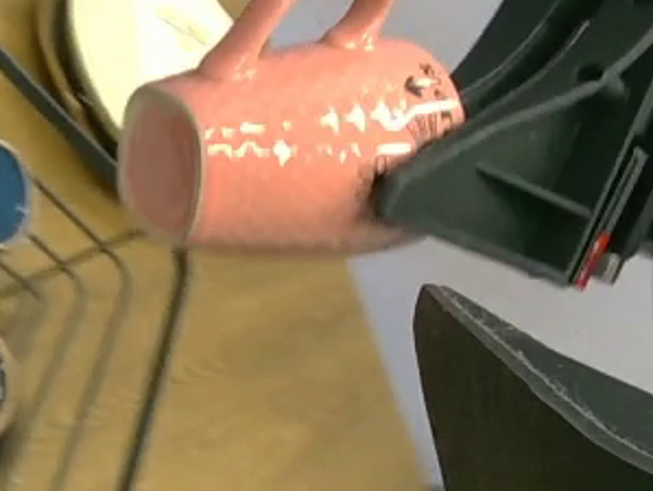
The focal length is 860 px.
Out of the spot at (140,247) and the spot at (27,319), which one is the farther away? the spot at (140,247)
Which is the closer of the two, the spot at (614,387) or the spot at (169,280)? Closer: the spot at (614,387)
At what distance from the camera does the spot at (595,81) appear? Looks like 26.3 centimeters.
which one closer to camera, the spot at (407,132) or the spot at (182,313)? Looks like the spot at (407,132).
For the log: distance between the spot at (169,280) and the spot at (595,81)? 39.4 centimeters or so.
